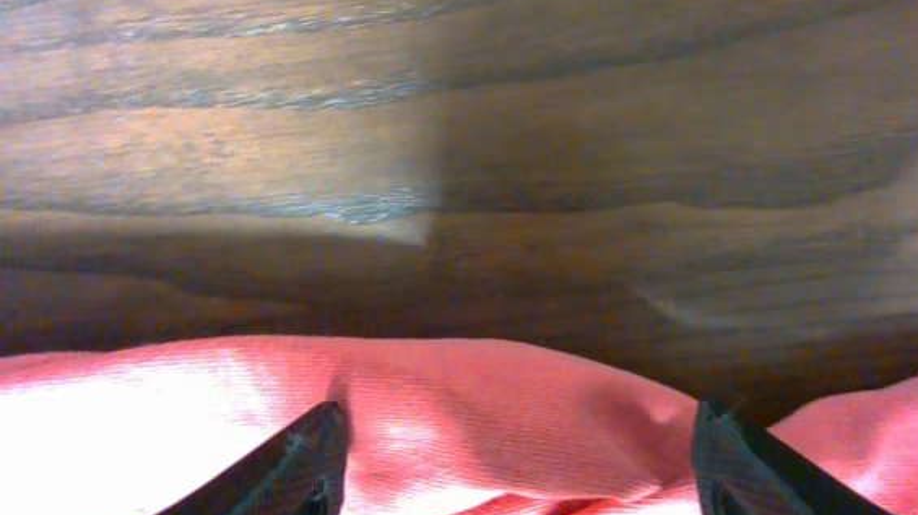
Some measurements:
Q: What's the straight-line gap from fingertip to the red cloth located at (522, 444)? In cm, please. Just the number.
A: 1.2
